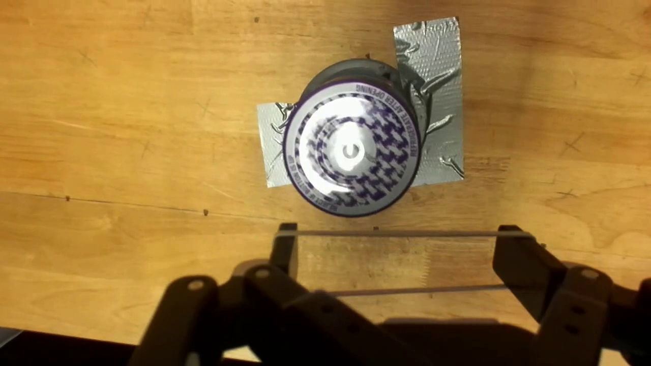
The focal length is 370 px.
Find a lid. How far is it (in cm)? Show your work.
Pixel: (351, 144)
Edge pixels: (283, 148), (420, 148)
Size in pixels = 420 - 283 = 137 px
True size ≈ 6.2 cm
Distance = focal length * true size / size in pixels = 370 * 6.2 / 137 = 16.7 cm
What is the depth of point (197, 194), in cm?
33.4
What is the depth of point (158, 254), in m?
0.351
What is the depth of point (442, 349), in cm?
8.6
